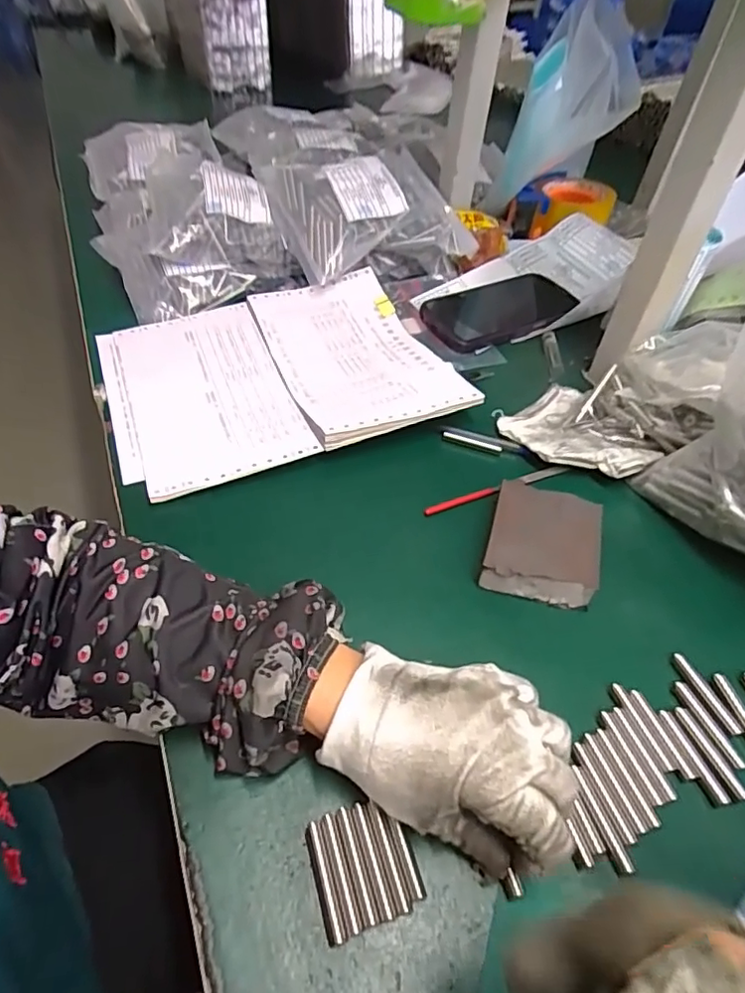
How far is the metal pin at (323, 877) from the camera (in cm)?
26.0
